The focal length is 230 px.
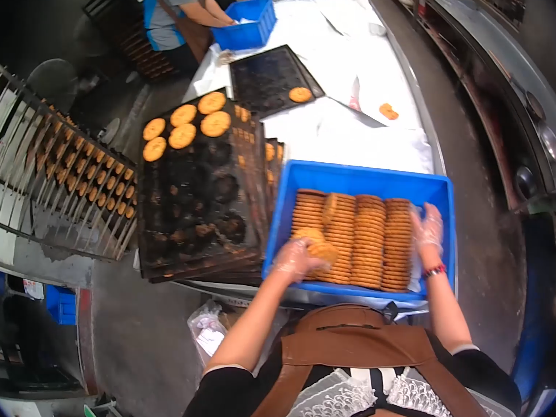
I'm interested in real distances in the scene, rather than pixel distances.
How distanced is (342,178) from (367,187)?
93mm

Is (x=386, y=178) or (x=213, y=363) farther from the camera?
(x=386, y=178)

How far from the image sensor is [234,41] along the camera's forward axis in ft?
3.89

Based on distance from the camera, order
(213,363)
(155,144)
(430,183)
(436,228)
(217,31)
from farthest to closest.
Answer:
(217,31) > (155,144) > (430,183) > (436,228) > (213,363)

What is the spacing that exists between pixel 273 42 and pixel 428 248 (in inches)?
58.27

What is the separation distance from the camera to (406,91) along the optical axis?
0.88 metres

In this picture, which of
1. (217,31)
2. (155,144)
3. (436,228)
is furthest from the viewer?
(217,31)

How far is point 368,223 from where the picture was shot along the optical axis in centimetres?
66.2

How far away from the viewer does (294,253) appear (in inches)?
19.61

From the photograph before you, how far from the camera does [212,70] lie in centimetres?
116.1

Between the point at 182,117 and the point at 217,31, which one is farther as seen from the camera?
the point at 217,31

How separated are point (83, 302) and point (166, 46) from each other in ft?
8.75

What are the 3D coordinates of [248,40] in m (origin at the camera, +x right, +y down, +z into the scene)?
(-0.188, -1.100, 1.169)

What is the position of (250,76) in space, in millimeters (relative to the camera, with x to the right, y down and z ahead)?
(-157, -756, 1126)

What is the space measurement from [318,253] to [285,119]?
658 mm

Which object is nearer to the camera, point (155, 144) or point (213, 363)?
point (213, 363)

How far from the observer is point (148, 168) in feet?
2.32

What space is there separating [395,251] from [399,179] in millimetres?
220

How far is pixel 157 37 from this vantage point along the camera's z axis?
963mm

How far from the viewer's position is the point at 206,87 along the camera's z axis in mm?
1067

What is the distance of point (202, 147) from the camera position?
26.99 inches

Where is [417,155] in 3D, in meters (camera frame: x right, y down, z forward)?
(0.574, -0.212, 0.777)

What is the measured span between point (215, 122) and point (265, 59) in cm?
74.0
